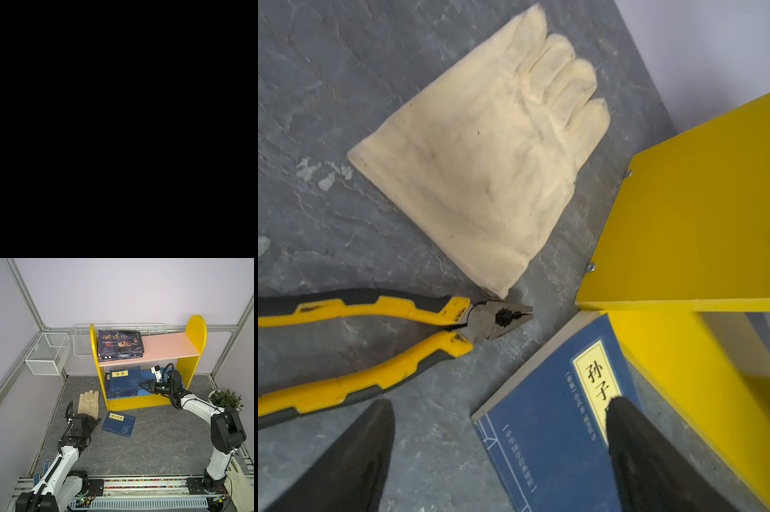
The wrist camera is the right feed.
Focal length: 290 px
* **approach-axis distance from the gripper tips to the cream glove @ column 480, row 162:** 0.16 m
